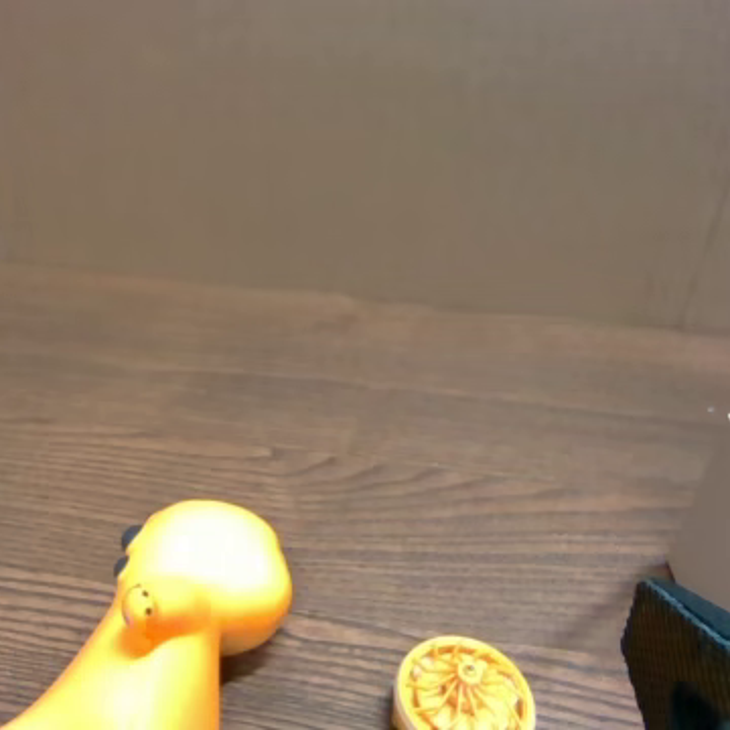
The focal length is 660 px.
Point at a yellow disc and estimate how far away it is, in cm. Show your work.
Pixel: (459, 682)
Edge pixels: (396, 683), (526, 683)
Size in pixels = 526 - 396 = 130 px
Physical size ≈ 5.0 cm
Depth = focal length × physical size / size in pixels = 660 × 5.0 / 130 = 25.4 cm
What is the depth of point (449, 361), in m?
0.52
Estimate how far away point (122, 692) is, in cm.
19.6
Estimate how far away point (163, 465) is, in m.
0.39
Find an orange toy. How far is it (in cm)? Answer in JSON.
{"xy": [201, 595], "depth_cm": 23.3}
